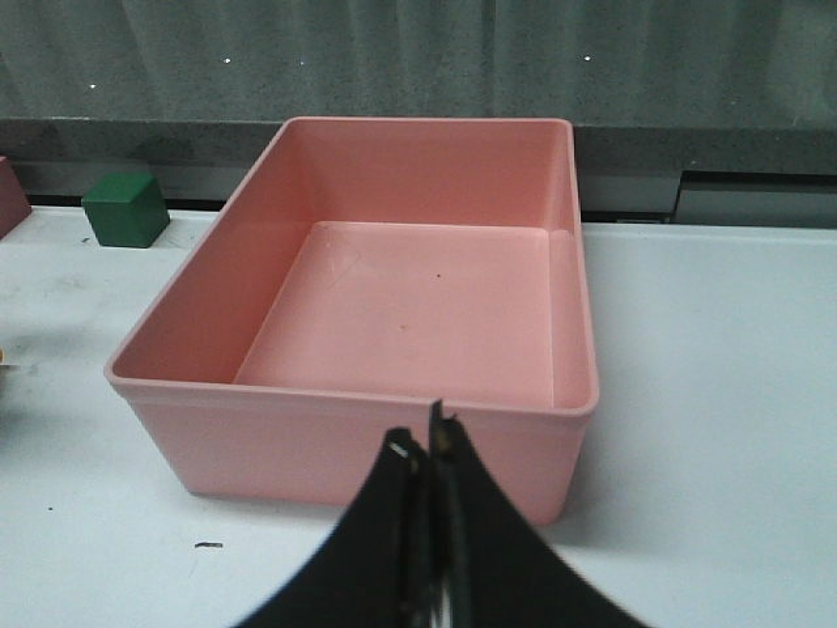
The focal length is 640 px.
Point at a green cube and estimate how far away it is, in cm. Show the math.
Position in the image: (126, 209)
Edge pixels: (112, 172), (139, 246)
Span in the image = √((139 − 112)² + (246 − 172)²) = 79 px
True span ≈ 7.4 cm
Distance from the camera = focal length × true span ÷ span in the image = 640 × 7.4 ÷ 79 = 59.9 cm
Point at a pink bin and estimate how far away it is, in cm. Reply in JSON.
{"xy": [390, 267], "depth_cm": 54.4}
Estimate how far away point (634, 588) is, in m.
0.324
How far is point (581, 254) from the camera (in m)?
0.371
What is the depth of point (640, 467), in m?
0.379
